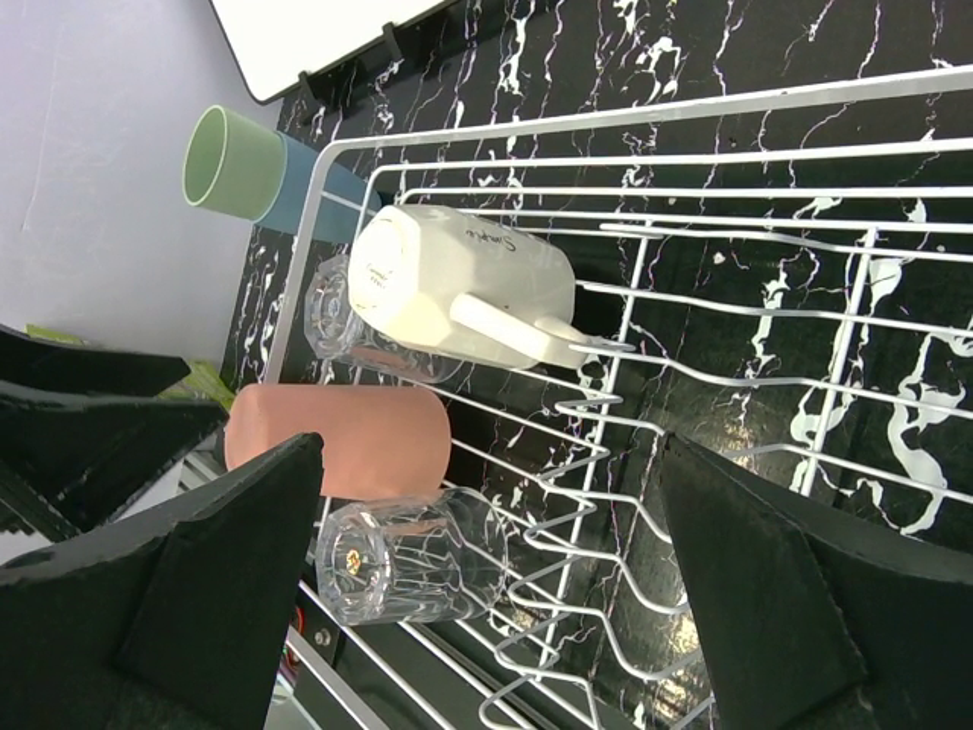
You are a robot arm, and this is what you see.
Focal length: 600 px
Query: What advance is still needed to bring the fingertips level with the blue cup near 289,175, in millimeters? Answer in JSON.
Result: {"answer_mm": 336}
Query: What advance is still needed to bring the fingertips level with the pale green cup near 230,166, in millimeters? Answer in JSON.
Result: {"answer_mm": 313}
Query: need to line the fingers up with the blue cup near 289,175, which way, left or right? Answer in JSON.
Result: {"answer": "left"}
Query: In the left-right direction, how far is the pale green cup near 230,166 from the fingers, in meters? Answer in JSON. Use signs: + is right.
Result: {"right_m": -0.189}
